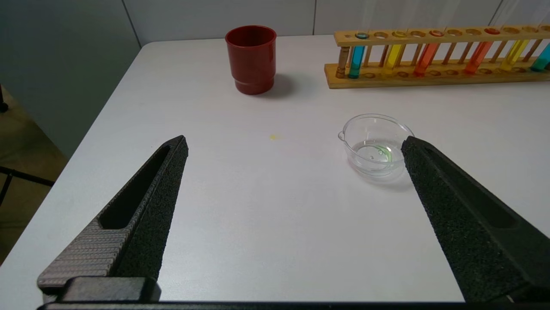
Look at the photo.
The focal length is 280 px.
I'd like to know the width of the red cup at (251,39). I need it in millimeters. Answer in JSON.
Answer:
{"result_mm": 72}
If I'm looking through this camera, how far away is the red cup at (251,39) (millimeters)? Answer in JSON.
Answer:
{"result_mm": 479}
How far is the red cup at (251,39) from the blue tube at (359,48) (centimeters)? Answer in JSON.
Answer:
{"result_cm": 18.3}
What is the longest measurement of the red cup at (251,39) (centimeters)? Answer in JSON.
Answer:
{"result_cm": 11.6}
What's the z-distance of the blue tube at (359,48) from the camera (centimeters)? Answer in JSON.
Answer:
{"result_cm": 44.2}
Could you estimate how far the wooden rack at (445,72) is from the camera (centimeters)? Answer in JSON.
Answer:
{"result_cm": 49.2}
